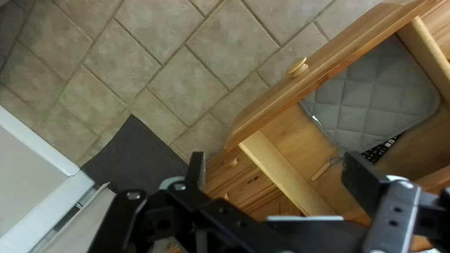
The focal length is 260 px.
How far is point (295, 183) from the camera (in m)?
0.580
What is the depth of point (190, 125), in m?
1.348
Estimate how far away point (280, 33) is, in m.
1.057
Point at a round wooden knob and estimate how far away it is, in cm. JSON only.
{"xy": [297, 67], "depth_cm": 45.5}
